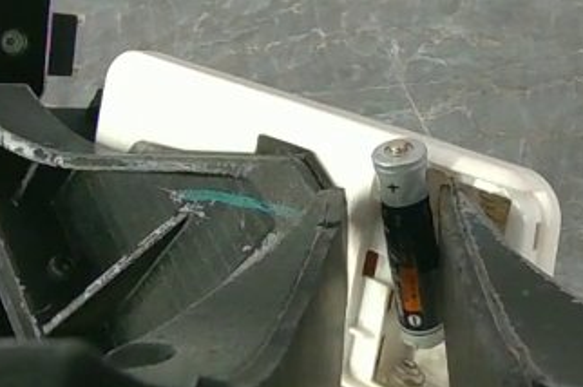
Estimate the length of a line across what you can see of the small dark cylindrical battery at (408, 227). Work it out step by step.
Real span ≈ 4.0 cm
Edge pixels: (397, 139), (423, 347)
Span in pixels = √((423 - 397)² + (347 - 139)²) = 210 px
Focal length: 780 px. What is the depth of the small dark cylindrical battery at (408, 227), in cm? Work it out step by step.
Distance = focal length · real span / span in pixels = 780 · 4.0 / 210 = 14.9 cm
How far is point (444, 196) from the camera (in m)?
0.138
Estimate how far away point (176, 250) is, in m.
0.177
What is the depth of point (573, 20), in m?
0.449
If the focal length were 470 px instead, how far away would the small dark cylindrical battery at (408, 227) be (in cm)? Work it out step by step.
Distance = focal length · real span / span in pixels = 470 · 4.0 / 210 = 9.0 cm
